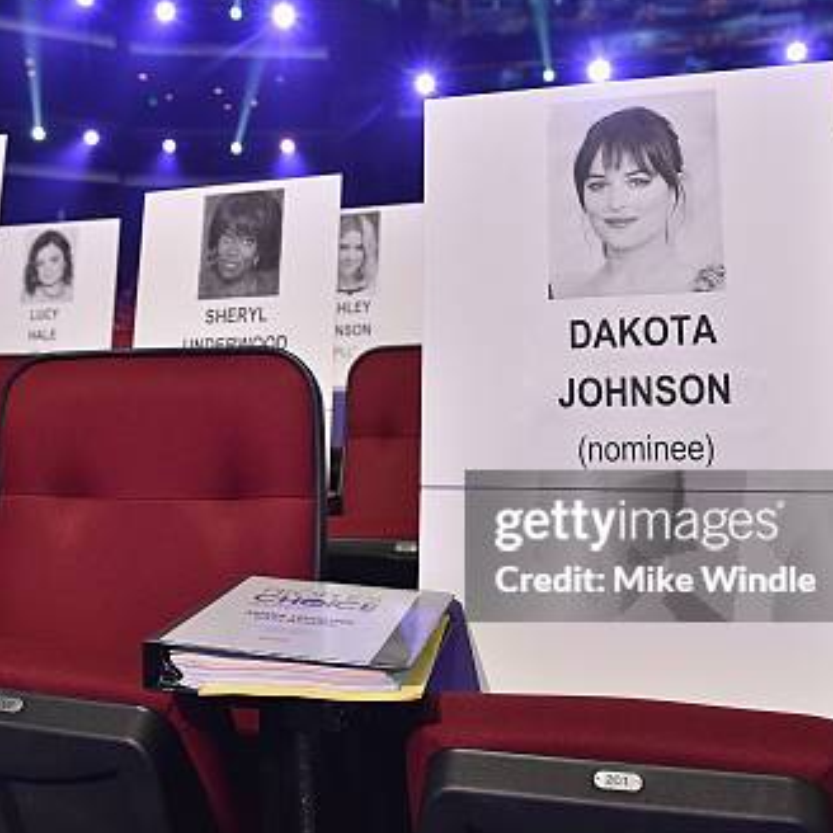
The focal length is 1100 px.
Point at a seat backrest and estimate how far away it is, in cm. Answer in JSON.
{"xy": [151, 488], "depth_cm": 166.8}
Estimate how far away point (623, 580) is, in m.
1.466
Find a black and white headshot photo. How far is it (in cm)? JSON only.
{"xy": [636, 199], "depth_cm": 151.2}
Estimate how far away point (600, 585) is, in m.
1.473
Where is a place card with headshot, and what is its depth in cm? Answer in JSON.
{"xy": [648, 389], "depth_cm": 149.0}
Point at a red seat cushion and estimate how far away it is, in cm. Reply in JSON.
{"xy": [646, 740], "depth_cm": 104.9}
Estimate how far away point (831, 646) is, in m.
1.394
